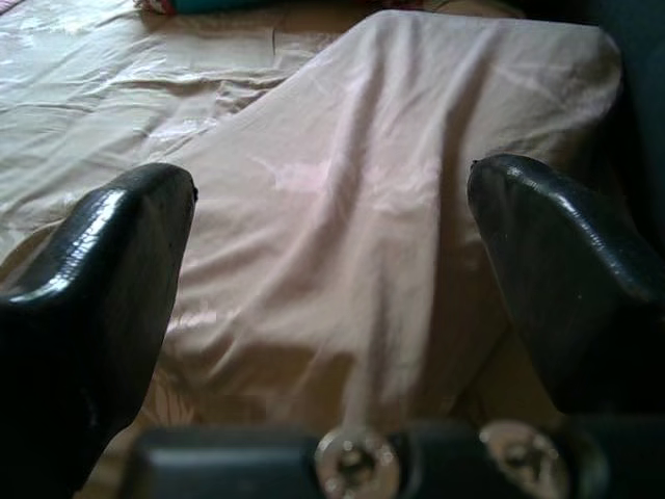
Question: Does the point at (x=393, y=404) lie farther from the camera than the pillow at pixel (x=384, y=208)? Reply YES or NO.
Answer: NO

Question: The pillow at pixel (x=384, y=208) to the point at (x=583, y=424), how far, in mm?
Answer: My estimate is 255mm.

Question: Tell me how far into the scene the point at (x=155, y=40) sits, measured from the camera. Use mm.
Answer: It's 815mm away.

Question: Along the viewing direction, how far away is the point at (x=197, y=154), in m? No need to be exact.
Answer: That's 0.41m.

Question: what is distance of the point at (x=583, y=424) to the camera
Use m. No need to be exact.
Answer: It's roughly 0.06m from the lens.

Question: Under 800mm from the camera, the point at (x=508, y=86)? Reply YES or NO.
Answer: YES

